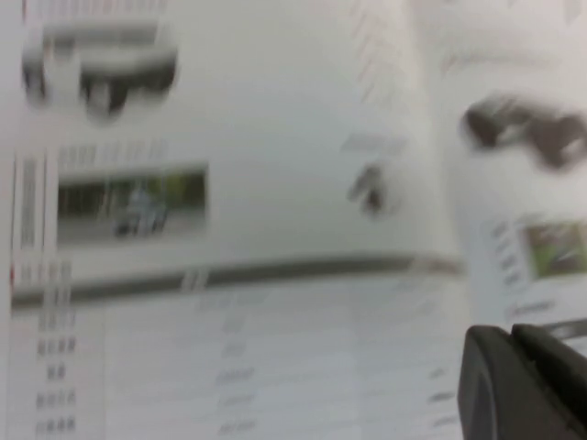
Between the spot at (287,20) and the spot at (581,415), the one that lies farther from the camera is the spot at (287,20).
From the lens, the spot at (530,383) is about 8.7 centimetres away.
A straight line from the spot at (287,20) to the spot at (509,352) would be 19.4 centimetres long.
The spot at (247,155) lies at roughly 21.9 centimetres from the camera.
